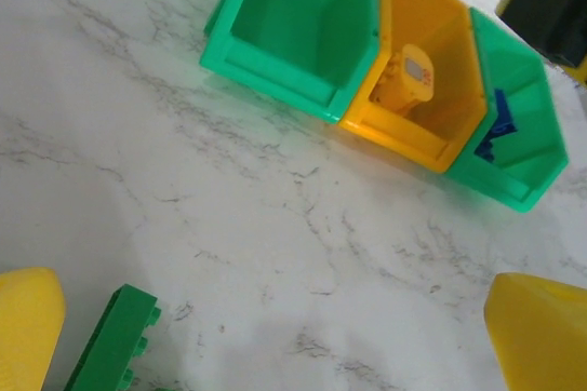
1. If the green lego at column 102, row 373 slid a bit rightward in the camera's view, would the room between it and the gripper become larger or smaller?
smaller
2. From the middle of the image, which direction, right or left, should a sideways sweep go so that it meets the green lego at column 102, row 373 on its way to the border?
left
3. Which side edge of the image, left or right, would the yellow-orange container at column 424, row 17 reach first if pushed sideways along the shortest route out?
right
